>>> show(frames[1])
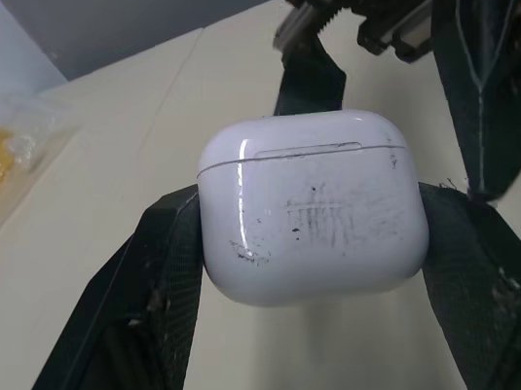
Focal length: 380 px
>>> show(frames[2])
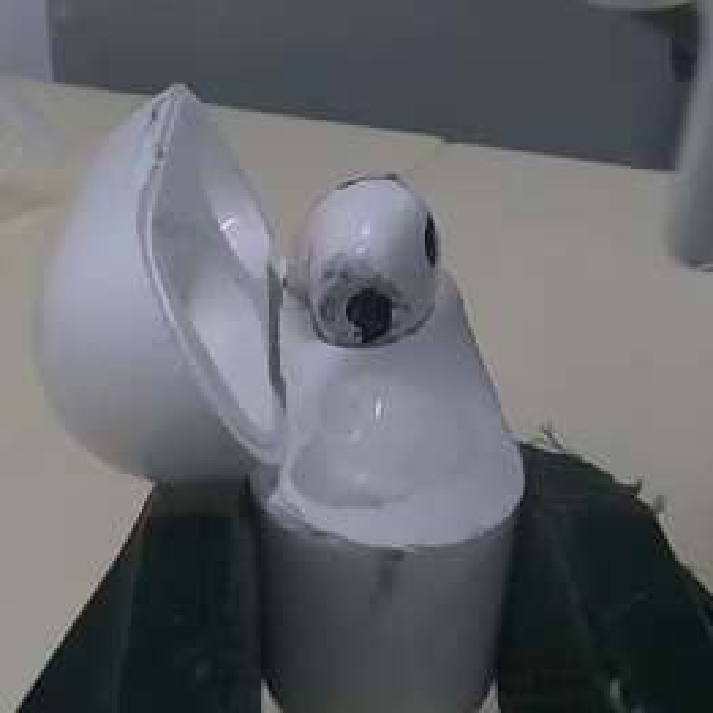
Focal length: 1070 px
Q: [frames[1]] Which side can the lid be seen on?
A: right
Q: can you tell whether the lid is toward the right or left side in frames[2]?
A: left
